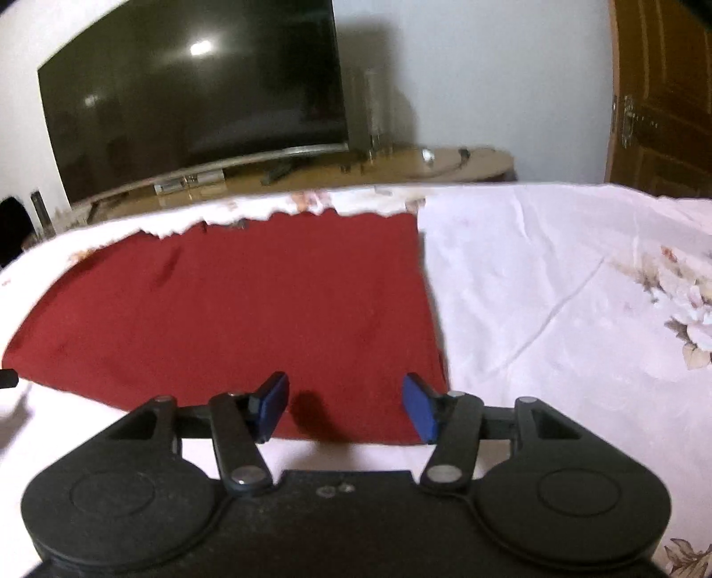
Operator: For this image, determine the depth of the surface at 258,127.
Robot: 81.3 centimeters
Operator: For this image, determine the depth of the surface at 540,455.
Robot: 5.6 centimeters
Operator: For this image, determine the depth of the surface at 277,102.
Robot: 76.3 centimeters
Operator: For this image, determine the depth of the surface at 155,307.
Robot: 25.9 centimeters
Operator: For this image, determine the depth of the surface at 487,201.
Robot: 38.1 centimeters
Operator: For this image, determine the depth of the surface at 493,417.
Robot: 8.5 centimeters
